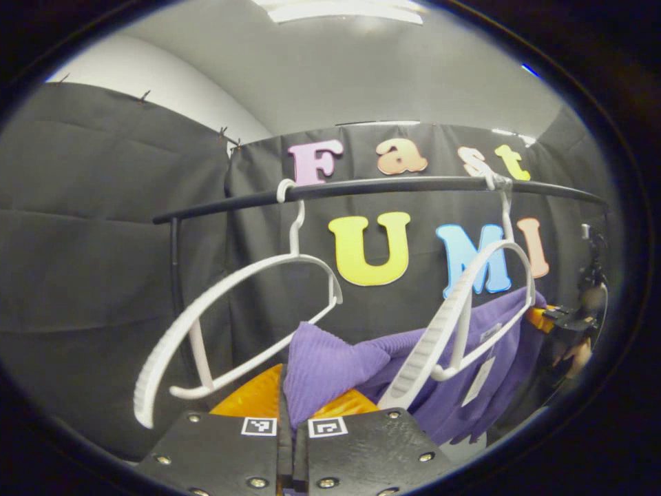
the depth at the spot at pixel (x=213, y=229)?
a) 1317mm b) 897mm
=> b)
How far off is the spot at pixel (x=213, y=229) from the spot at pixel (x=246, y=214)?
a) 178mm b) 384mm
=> a)
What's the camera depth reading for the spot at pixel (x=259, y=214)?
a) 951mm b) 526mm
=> a)
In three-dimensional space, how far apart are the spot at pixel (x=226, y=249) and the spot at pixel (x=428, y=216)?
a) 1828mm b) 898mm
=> b)
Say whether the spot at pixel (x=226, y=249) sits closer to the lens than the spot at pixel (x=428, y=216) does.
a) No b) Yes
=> a)
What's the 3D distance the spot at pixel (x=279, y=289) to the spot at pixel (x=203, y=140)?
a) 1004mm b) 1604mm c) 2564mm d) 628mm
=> a)
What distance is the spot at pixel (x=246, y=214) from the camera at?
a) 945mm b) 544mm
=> a)
